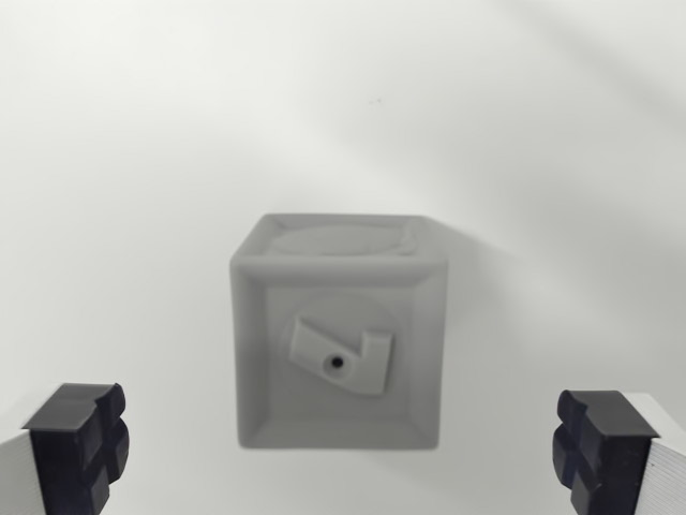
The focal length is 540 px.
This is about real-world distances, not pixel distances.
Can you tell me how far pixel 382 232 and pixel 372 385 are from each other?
0.172 feet

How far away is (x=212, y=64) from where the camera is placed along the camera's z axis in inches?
6.55

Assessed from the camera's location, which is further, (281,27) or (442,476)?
(442,476)

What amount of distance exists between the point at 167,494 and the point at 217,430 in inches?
1.33

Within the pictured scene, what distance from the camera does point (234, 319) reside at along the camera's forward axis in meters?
0.133

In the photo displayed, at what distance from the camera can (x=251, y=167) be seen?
17.5cm

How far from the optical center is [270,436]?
14.3 centimetres

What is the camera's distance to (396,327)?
0.452 feet

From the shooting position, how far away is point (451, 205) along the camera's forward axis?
179 mm

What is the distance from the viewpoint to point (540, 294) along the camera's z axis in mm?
188

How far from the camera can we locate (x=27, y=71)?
0.546ft

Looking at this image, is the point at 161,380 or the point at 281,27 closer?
the point at 281,27

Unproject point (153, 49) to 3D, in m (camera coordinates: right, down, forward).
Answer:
(-0.060, -0.063, 0.165)

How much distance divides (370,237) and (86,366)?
0.367ft

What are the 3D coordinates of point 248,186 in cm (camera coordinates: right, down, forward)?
(-3.4, -2.4, 17.7)

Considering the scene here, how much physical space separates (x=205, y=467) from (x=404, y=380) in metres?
0.105

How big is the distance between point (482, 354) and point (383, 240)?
0.194 ft

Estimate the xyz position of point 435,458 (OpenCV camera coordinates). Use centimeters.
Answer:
(3.1, 7.5, 20.5)

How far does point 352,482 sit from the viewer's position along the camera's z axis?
20.8 cm

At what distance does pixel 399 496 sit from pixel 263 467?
5.3 cm

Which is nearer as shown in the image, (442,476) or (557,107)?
(557,107)
